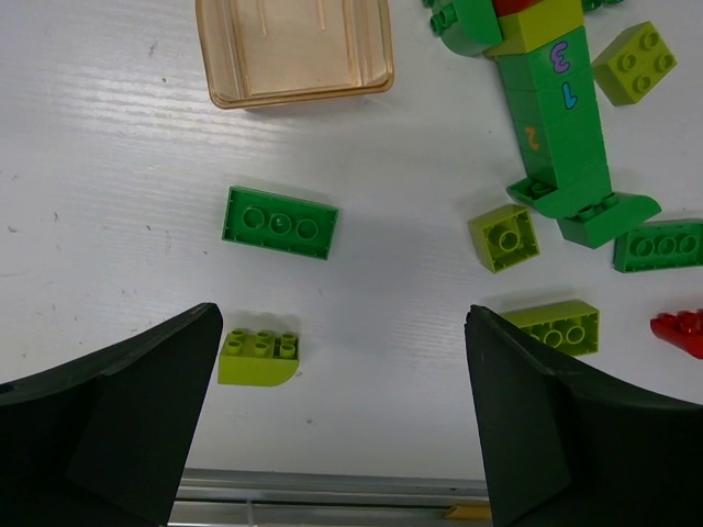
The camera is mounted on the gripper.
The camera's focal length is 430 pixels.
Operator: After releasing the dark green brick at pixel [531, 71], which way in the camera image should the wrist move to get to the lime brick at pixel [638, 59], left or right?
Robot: right
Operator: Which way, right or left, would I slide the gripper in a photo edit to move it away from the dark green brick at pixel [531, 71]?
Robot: left
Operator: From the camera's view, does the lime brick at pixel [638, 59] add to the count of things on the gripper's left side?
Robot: no
